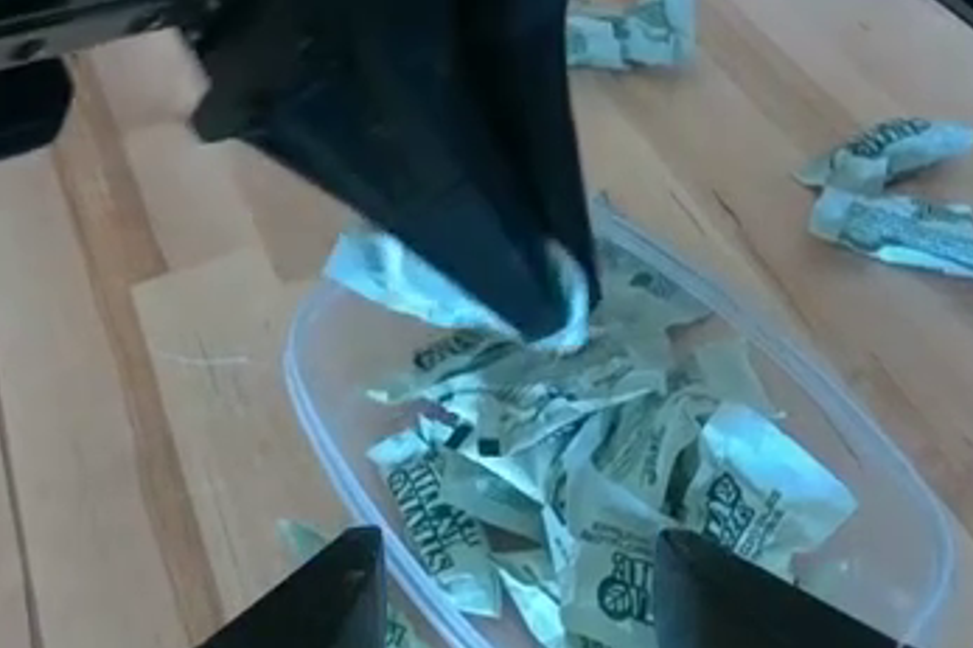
| the pale wrapper near <525, 408> lateral offset from jaws (inches; count right as positive) | 0.3 |
| the pale wrapper near <525, 408> ahead of fingertips along the gripper's pointing direction (inches) | 3.8 |
